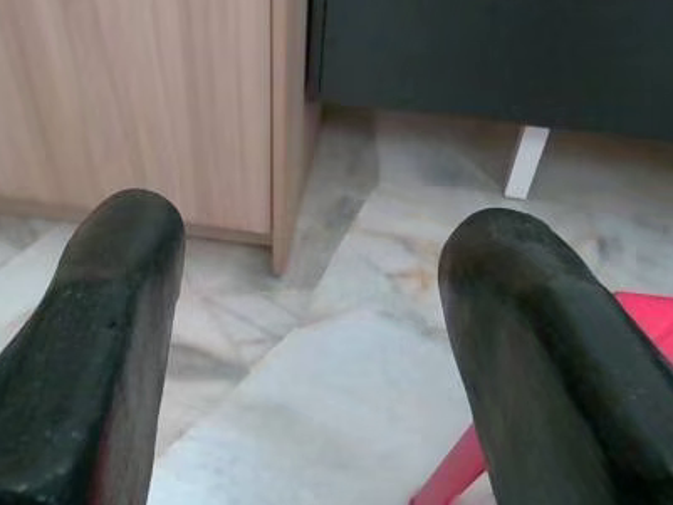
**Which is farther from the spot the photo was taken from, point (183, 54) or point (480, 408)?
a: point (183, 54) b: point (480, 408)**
a

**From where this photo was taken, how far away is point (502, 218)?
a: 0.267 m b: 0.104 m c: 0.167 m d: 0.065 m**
b

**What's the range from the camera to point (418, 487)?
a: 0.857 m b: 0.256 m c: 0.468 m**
a

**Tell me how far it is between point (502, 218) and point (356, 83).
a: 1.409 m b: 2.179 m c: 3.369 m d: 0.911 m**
d

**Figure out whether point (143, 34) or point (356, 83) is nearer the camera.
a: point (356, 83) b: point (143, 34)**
b

